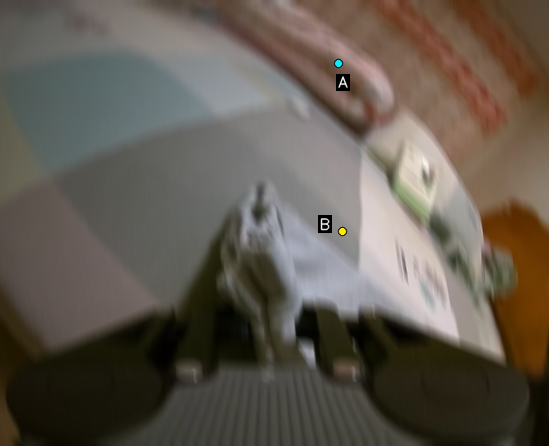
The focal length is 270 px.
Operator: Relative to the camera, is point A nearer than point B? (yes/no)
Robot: No
